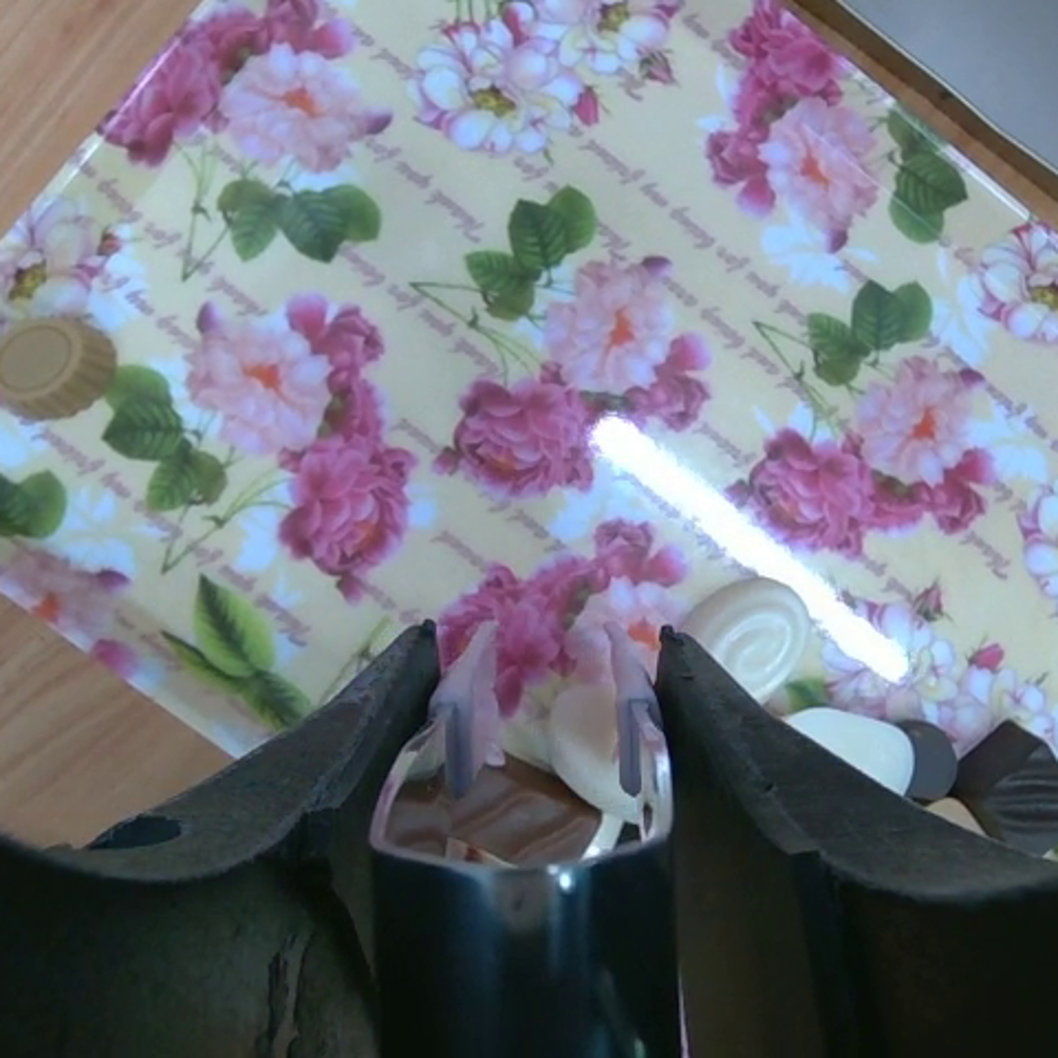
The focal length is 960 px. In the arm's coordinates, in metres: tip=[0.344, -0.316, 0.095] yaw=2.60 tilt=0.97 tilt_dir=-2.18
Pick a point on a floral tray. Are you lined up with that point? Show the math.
Floral tray: at (596, 331)
Spot straight below the gripper: (517, 636)
Gap right in the picture: about 0.018 m
Gap up in the picture: about 0.073 m
Picture right, in the arm's axes = (cos(yaw), sin(yaw)) = (cos(2.60), sin(2.60)) = (-0.857, 0.516)
Picture up, in the arm's axes = (-sin(yaw), cos(yaw)) = (-0.516, -0.857)
Move = gap right * picture right + gap up * picture up = 0.018 * (-0.857, 0.516) + 0.073 * (-0.516, -0.857) = (-0.053, -0.053) m
New position = tip + move = (0.344, -0.316) + (-0.053, -0.053) = (0.291, -0.369) m
Distance to move = sqrt((-0.053)^2 + (-0.053)^2) = 0.075 m
Lined up (within 0.02 m)? 0.075 >= 0.02, so no
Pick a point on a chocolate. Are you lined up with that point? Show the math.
Chocolate: at (1017, 792)
Spot straight below the gripper: (517, 636)
Gap right in the picture: about 0.120 m
Gap up in the picture: about -0.036 m
Picture right, in the arm's axes = (cos(yaw), sin(yaw)) = (cos(2.60), sin(2.60)) = (-0.857, 0.516)
Picture up, in the arm's axes = (-sin(yaw), cos(yaw)) = (-0.516, -0.857)
Move = gap right * picture right + gap up * picture up = 0.120 * (-0.857, 0.516) + (-0.036) * (-0.516, -0.857) = (-0.084, 0.093) m
New position = tip + move = (0.344, -0.316) + (-0.084, 0.093) = (0.260, -0.223) m
Distance to move = sqrt((-0.084)^2 + 0.093^2) = 0.125 m
Lined up (within 0.02 m)? 0.125 >= 0.02, so no
